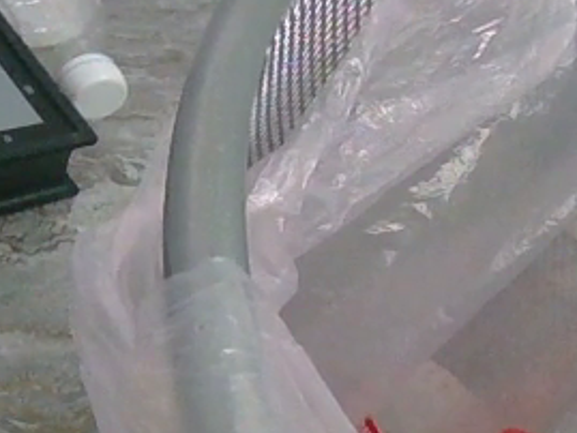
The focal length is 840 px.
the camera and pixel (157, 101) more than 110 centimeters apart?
no
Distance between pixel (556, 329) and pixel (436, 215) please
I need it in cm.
about 7.5 centimeters
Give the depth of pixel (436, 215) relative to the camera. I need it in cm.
about 21.0 centimeters
